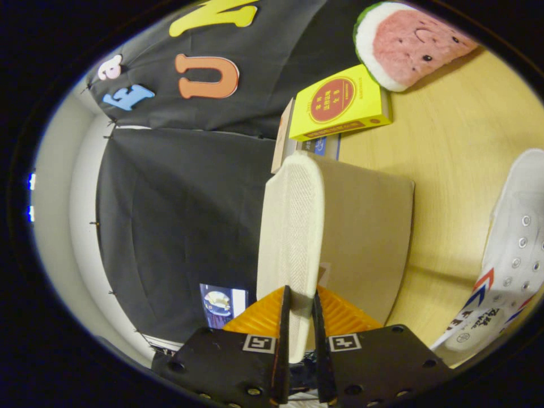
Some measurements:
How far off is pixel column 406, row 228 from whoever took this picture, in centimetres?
Estimated at 17.9 cm.
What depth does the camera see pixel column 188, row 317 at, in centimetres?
Maybe 102.3 cm.
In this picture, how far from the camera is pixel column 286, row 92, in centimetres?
I'd estimate 55.2 cm.
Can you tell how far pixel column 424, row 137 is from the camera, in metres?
Looks like 0.178 m.
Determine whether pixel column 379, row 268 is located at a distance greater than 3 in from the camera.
yes
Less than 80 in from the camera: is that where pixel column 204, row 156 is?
yes
